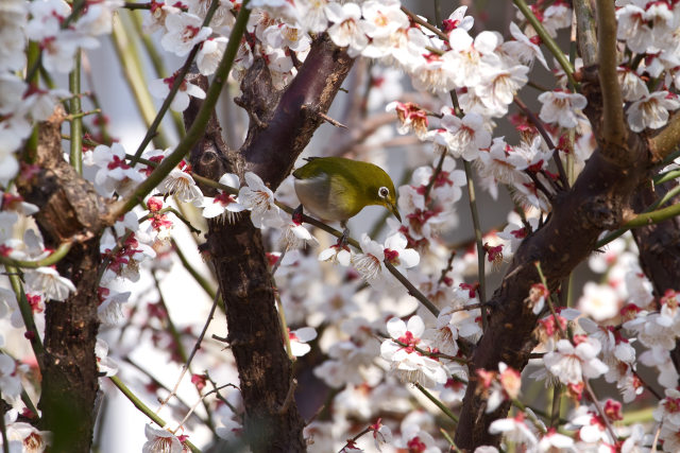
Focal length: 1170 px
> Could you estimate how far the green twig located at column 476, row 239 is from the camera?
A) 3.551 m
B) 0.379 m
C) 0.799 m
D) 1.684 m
C
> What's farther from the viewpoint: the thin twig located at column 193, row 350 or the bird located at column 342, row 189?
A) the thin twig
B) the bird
B
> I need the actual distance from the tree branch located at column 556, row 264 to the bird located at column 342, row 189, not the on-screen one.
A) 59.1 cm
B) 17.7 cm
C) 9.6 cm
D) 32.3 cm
D
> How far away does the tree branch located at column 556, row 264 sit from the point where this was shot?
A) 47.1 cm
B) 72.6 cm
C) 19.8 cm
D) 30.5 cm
B
